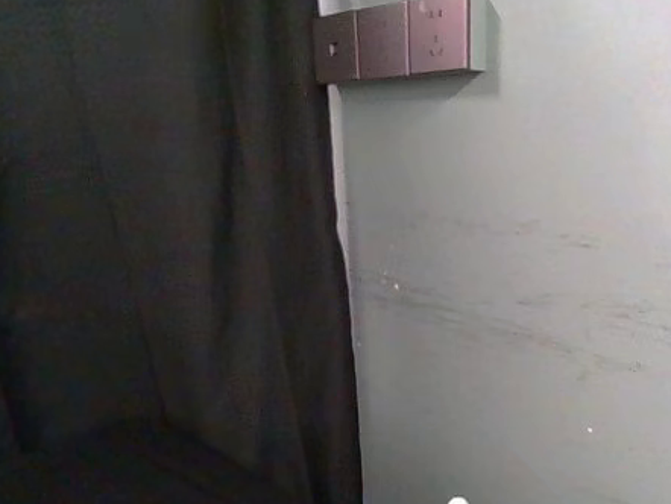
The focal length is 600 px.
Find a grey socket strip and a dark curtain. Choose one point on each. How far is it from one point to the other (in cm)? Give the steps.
Grey socket strip: at (403, 37), depth ≈ 75.4 cm
Dark curtain: at (123, 233), depth ≈ 82.8 cm
Gap across the image ≈ 45.6 cm
Depth gap = 82.8 - 75.4 = 7.4 cm
Straight-line distance = √(gap across the image² + depth gap²) = √(45.6² + 7.4²) = 46.2 cm
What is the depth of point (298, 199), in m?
0.91
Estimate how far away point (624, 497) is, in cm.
77.2
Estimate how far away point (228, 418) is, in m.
0.99
